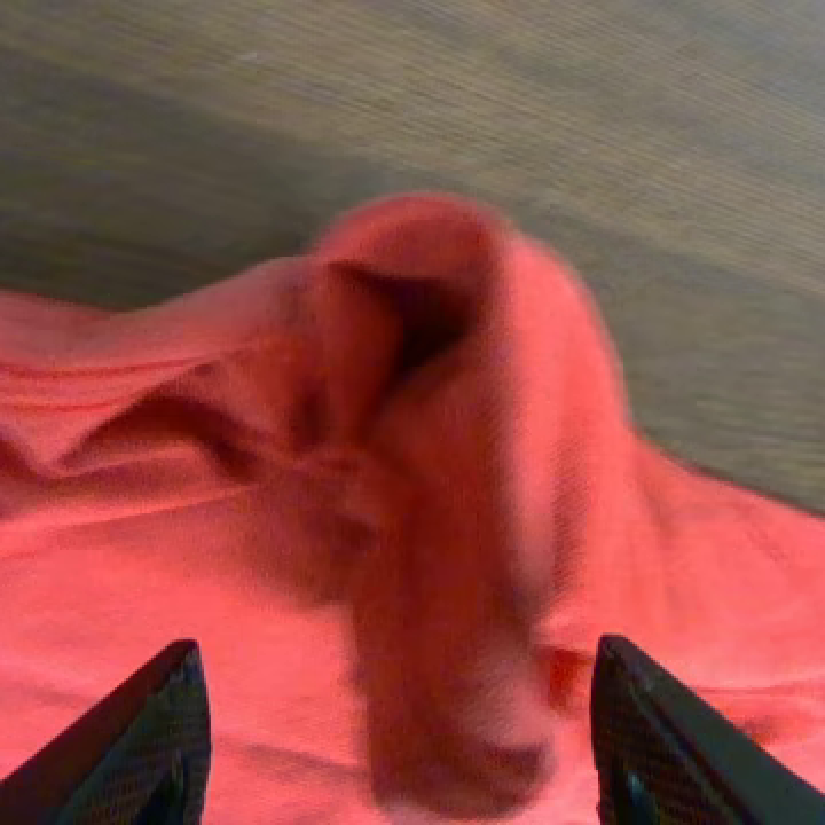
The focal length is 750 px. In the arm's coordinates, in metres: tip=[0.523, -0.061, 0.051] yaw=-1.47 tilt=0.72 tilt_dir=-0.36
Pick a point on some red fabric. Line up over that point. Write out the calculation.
Red fabric: pixel (308, 468)
Going straight down, the gripper lands at: (286, 626)
Error right in the picture ≈ 0.003 m
Error up in the picture ≈ 0.033 m
Picture right, in the arm's axes = (cos(yaw), sin(yaw)) = (cos(-1.47), sin(-1.47)) = (0.101, -0.995)
Picture up, in the arm's axes = (-sin(yaw), cos(yaw)) = (0.995, 0.101)
Move = error right · picture right + error up · picture up = 0.003 · (0.101, -0.995) + 0.033 · (0.995, 0.101) = (0.033, 0.000) m
New position = tip + move = (0.523, -0.061) + (0.033, 0.000) = (0.556, -0.061) m
Distance to move = √(0.033² + 0.000²) = 0.033 m
Lined up already (within 0.02 m)? 0.033 ≥ 0.02, so no
